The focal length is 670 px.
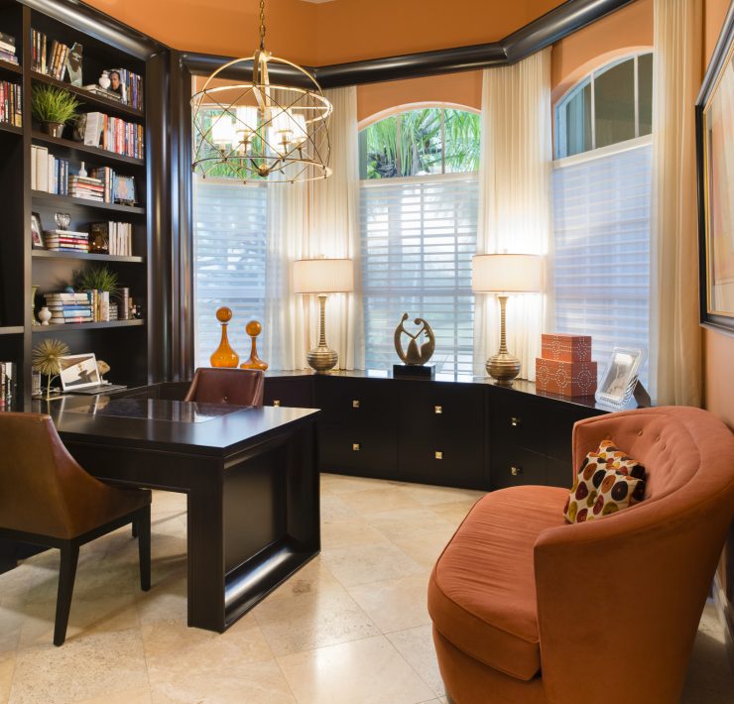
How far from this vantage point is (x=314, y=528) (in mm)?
3373

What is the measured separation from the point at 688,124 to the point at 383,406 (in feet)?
8.38

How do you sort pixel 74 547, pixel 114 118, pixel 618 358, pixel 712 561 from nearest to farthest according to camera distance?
pixel 712 561 < pixel 74 547 < pixel 618 358 < pixel 114 118

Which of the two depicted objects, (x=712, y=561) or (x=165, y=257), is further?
(x=165, y=257)

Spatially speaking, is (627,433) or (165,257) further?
(165,257)

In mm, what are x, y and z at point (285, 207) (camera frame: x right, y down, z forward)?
(-642, -1132, 5262)

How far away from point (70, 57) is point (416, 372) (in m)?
2.95

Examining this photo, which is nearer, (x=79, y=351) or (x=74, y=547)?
(x=74, y=547)

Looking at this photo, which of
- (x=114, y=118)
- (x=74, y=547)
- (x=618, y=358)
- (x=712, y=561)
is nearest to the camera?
(x=712, y=561)

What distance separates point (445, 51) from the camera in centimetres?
479

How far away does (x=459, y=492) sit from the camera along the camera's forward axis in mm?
4496

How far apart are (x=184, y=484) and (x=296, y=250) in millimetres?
2938

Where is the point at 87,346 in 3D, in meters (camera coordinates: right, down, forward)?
(-1.88, -0.04, 4.53)

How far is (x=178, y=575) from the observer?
125 inches

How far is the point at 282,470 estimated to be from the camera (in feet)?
11.1

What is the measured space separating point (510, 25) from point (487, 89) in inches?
18.0

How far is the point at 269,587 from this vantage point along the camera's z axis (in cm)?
298

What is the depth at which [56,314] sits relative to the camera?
3980 millimetres

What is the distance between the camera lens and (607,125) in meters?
4.14

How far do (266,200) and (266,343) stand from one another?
1.13m

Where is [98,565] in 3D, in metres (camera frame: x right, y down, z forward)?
(-1.30, 1.04, 3.26)

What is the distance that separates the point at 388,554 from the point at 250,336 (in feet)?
7.78

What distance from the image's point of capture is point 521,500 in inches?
113
